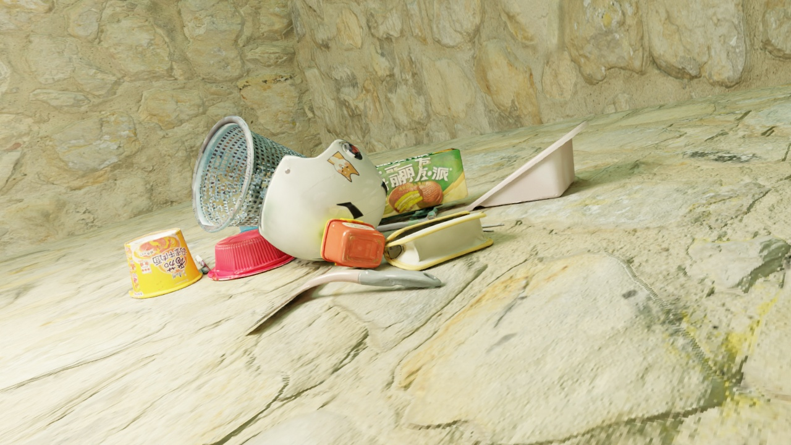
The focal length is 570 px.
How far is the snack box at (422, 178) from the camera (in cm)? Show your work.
Edges: (387, 189), (464, 172)
True span ≈ 17.8 cm
Span in pixels = √((464 − 387)² + (189 − 172)²) = 79 px
Distance = focal length × true span / span in pixels = 570 × 17.8 / 79 = 128.4 cm
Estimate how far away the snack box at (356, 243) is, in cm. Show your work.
Edges: (321, 243), (385, 243)
True span ≈ 10.6 cm
Span in pixels = 385 − 321 = 64 px
Distance = focal length × true span / span in pixels = 570 × 10.6 / 64 = 94.4 cm
